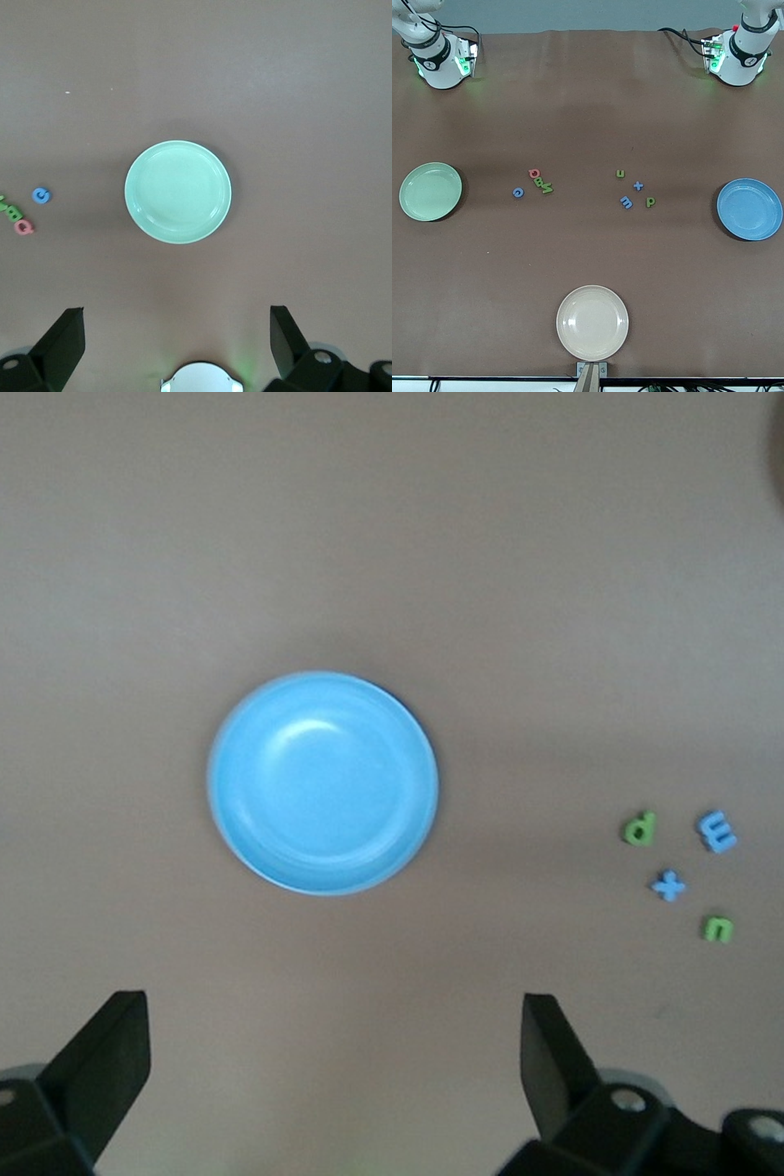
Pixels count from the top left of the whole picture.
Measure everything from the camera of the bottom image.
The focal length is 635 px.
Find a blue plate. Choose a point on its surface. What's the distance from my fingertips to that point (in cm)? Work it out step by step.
Where the fingertips would meet: pixel (334, 1029), depth ~ 16.4 cm
Blue plate: pixel (323, 782), depth ~ 58.1 cm
Forward = object depth - fingertip depth = 58.1 - 16.4 = 41.7 cm
Right of the fingertips ~ -3.7 cm
Down from the fingertips ~ -6.9 cm
Distance = sqrt(forward**2 + right**2 + down**2) = sqrt(41.7**2 + (-3.7)**2 + (-6.9)**2) = 42.4 cm
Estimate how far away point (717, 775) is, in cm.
59.1
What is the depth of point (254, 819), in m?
0.58
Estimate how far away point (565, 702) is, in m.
0.58
